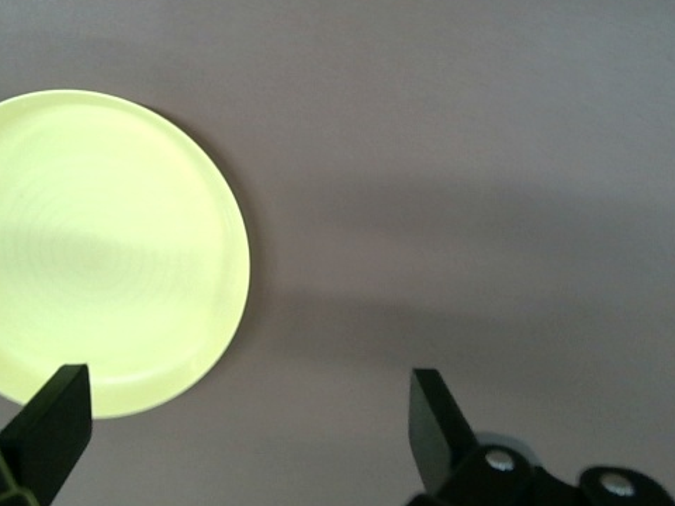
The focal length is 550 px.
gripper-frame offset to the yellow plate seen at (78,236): left by 10.9cm, up by 1.3cm and forward by 14.6cm
